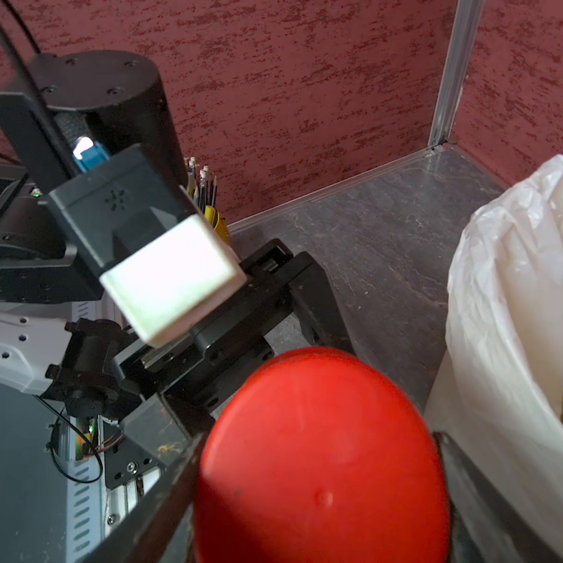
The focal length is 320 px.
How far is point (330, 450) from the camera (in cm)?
7.8
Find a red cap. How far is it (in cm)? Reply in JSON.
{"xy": [320, 483], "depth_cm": 7.6}
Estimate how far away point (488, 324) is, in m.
0.168
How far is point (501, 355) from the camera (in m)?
0.157
